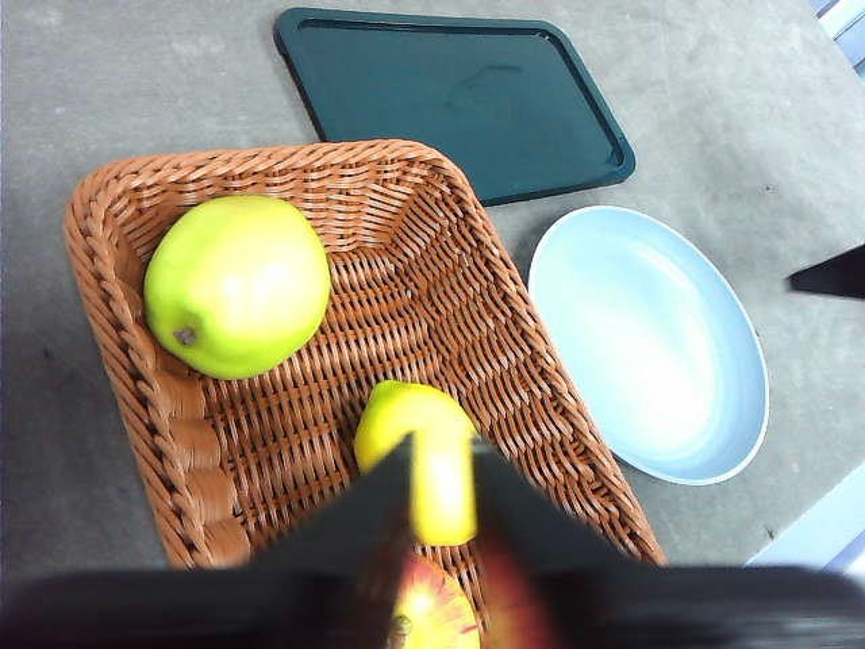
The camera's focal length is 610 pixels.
Input: Is the lemon at (398, 413) positioned left of the gripper?
(A) Yes
(B) No
Output: (A)
Input: With fingertips that can travel 10 cm in a straight line, would the gripper manage to reach the basket at (406, 176)?
(A) No
(B) Yes
Output: (A)
Input: In the image, to move the lemon at (398, 413) to the basket at (406, 176), is the direction down or up?
(A) down
(B) up
Output: (B)
Input: Moving forward 16 cm, would the gripper's fingertips go farther than the lemon at (398, 413)?
(A) Yes
(B) No
Output: (A)
